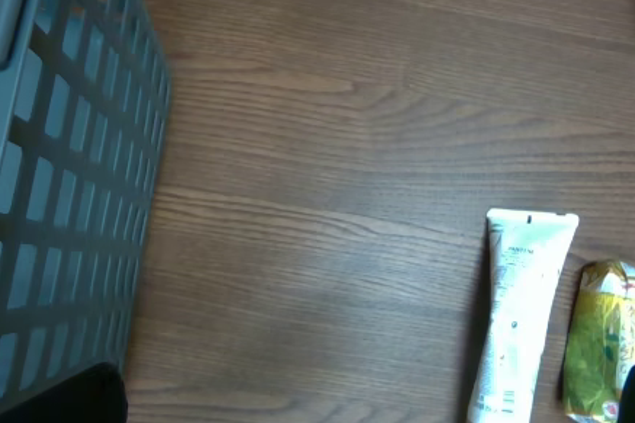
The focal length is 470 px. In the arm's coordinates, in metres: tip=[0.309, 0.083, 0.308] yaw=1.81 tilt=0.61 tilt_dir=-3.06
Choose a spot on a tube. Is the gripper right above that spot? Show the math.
Tube: at (529, 234)
Spot straight below the gripper: (322, 314)
Error right in the picture: about 0.172 m
Error up in the picture: about 0.069 m
Picture right, in the arm's axes = (cos(yaw), sin(yaw)) = (cos(1.81), sin(1.81)) = (-0.237, 0.972)
Picture up, in the arm's axes = (-sin(yaw), cos(yaw)) = (-0.972, -0.237)
Move = error right * picture right + error up * picture up = 0.172 * (-0.237, 0.972) + 0.069 * (-0.972, -0.237) = (-0.108, 0.151) m
New position = tip + move = (0.309, 0.083) + (-0.108, 0.151) = (0.201, 0.234) m
Length of the move = sqrt((-0.108)^2 + 0.151^2) = 0.186 m
Lined up (within 0.02 m)? 0.186 >= 0.02, so no
